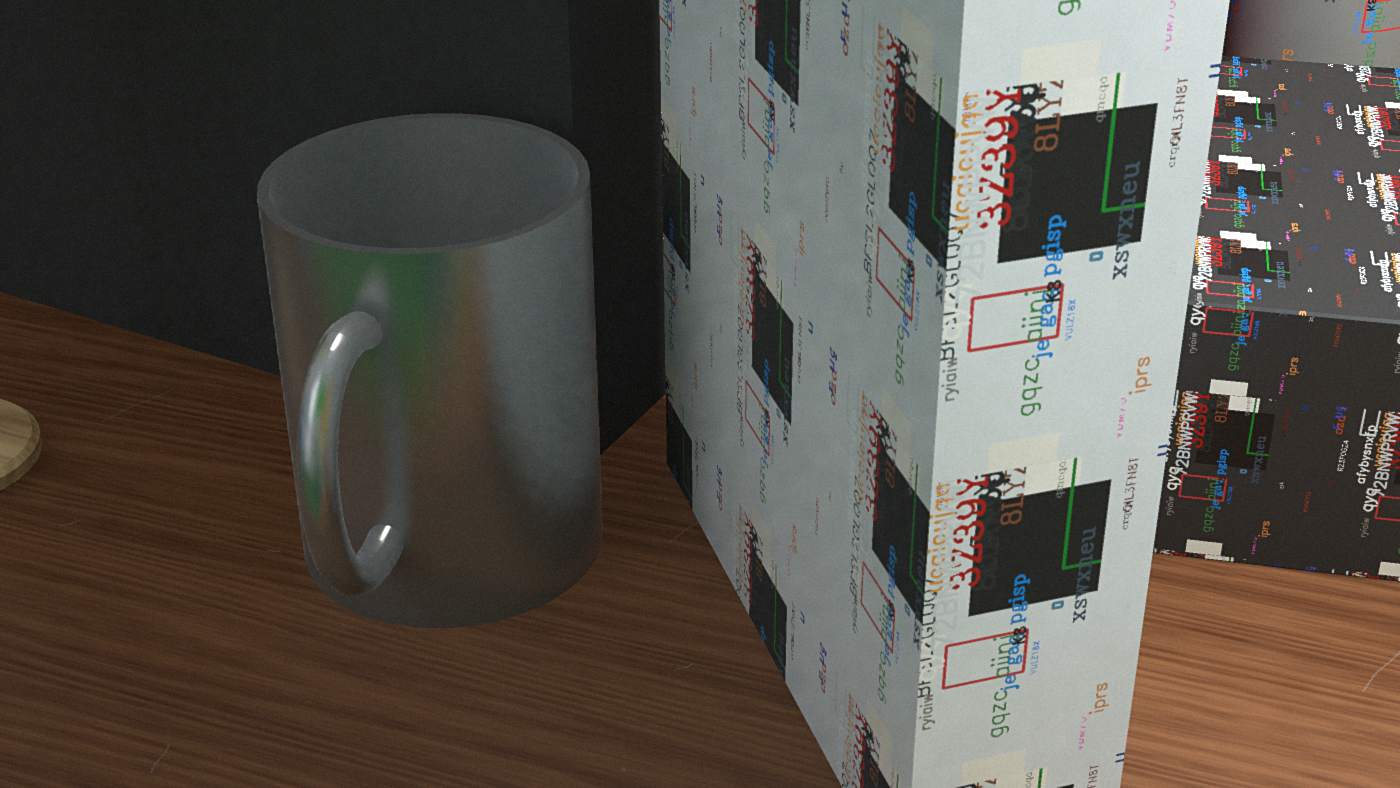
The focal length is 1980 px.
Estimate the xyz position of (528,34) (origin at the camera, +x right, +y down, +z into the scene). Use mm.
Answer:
(-47, -97, 538)

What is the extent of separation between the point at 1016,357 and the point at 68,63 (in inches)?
14.76

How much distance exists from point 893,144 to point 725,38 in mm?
106

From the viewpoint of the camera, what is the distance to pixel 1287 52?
73.6 cm

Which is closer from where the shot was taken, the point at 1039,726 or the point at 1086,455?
the point at 1086,455

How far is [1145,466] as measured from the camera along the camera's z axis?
0.41 metres

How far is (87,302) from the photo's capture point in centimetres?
68.2

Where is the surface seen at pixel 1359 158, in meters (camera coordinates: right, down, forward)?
(0.199, -0.071, 0.598)

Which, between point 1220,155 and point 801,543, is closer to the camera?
point 801,543

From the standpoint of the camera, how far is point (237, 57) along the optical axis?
59.4 centimetres

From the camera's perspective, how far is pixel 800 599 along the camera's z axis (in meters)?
0.49

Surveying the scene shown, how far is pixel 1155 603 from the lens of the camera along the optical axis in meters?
0.54

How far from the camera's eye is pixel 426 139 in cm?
55.1

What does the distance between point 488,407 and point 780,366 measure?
79 millimetres

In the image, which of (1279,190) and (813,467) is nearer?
(813,467)

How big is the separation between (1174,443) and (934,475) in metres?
0.18

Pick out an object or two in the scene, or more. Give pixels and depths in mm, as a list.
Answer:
- mug (438,363): 494 mm

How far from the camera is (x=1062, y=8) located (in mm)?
345
